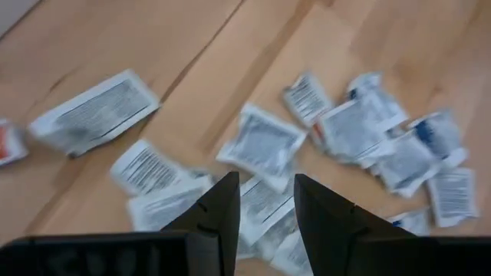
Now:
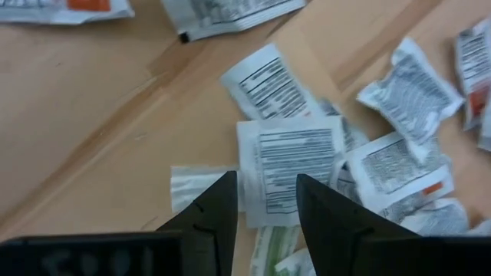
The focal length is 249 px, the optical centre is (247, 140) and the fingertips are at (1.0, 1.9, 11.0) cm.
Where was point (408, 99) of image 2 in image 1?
[261, 145]
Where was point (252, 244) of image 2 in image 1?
out of view
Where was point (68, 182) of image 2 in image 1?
out of view
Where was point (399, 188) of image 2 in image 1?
[270, 216]
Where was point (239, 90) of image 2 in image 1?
[122, 179]
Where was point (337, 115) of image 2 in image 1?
[204, 175]
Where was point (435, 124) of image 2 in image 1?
[287, 157]
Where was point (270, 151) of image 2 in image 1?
[157, 215]
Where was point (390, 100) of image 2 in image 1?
[244, 151]
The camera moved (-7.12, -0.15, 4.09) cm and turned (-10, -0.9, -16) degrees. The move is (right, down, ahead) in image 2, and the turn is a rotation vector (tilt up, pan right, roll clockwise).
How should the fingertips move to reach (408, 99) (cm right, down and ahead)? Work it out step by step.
In image 1: (261, 145)
Lens distortion: small
Without the rotation = (261, 145) rotated by (10, 0.9, 16) degrees = (269, 106)
Shift in x = 269 − 408 = -139 px
Pixels from centre = 269 − 247 = 22 px
Depth = (focal length × move right − pixels from centre × move ahead) ÷ shift = (249 × (-7.12) − 22 × 4.09) ÷ (-139) = (-1772.88 − 89.98) ÷ (-139) = -1862.86 ÷ (-139) = 13.4 cm
Right of the camera ≈ 8.8 cm
Down from the camera ≈ -2.3 cm
From the fingertips = (right, down, depth) − fingertips = (8.8, -2.3, 13.4) − (1.0, 1.9, 11.0) = (7.8, -4.2, 2.4) cm
Is that point where the fingertips would close? no
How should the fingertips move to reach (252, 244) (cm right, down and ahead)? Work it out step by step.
In image 1: out of view, so can't triangulate
Estimated depth ≈ 12.7 cm
Right of the camera = (x − centre x) × depth ÷ focal length = (252 − 247) × 12.7 ÷ 249 = 0.3 cm
Down from the camera = (y − centre y) × depth ÷ focal length = (244 − 140) × 12.7 ÷ 249 = 5.3 cm
From the fingertips = (right, down, depth) − fingertips = (0.3, 5.3, 12.7) − (1.0, 1.9, 11.0) = (-0.7, 3.4, 1.7) cm
Is that point where the fingertips would close? no
